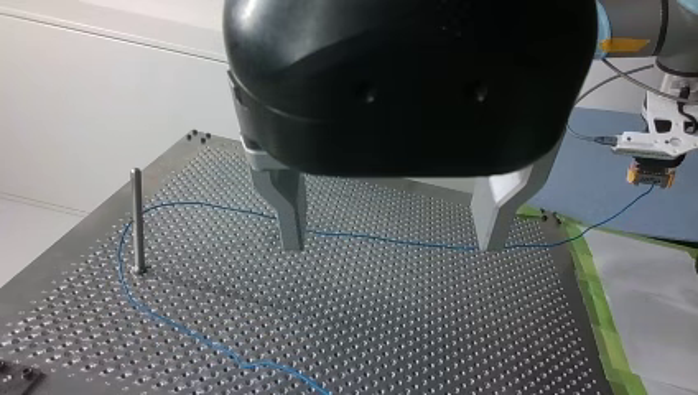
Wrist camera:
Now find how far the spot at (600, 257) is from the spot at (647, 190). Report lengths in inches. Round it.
14
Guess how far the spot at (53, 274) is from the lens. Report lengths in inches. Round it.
26
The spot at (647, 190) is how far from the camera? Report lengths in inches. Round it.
47
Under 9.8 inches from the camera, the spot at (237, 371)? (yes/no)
no
